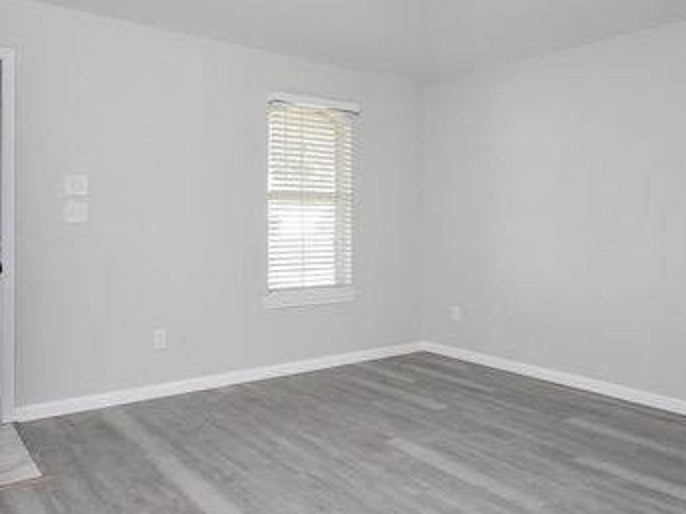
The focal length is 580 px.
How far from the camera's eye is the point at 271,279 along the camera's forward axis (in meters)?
4.77

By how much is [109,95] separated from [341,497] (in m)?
2.99

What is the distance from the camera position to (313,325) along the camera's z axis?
5022 millimetres

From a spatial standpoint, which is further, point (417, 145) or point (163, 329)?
point (417, 145)

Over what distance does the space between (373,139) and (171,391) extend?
9.23 ft

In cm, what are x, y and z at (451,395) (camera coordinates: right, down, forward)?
(81, 103, 428)

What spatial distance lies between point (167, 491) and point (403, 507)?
1.10 metres

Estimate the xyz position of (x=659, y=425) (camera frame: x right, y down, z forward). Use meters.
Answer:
(2.02, 1.07, 3.62)

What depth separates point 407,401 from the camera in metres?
4.14

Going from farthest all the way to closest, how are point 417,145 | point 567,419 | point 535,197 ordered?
point 417,145 → point 535,197 → point 567,419

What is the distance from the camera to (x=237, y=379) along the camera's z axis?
4.57 meters

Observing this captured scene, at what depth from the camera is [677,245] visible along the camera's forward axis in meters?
3.88

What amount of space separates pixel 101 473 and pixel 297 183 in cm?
271

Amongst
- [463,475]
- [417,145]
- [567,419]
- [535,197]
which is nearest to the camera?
[463,475]

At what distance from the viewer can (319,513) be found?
8.26 ft

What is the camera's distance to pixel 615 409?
155 inches

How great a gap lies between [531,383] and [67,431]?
3352 mm

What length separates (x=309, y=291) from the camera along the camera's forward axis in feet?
16.4

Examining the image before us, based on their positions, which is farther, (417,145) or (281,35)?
(417,145)

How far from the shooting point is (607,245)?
4.28 metres

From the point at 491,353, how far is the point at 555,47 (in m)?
2.64

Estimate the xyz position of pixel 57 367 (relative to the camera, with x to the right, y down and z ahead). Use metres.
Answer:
(-1.85, 0.71, 3.83)

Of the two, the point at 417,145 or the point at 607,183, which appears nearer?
the point at 607,183
